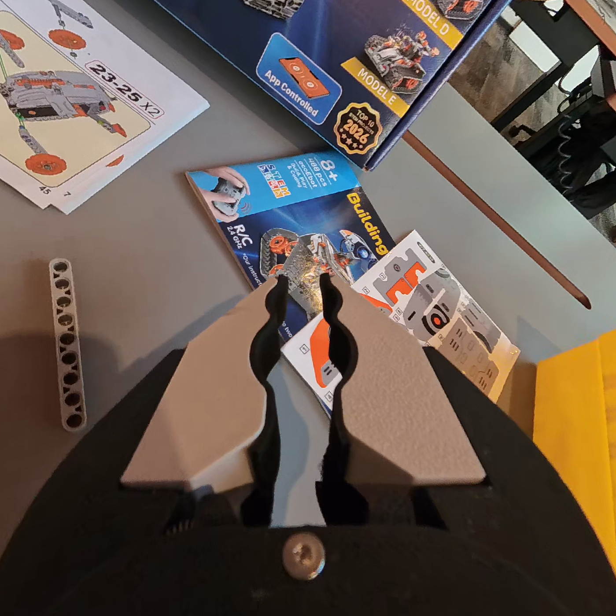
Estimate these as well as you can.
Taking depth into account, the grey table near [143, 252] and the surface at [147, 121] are 0.087 metres apart.
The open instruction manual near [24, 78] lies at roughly 0.182 metres from the camera.
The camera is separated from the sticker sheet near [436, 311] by 0.258 metres.
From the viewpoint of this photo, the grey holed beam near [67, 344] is 0.146 metres away.
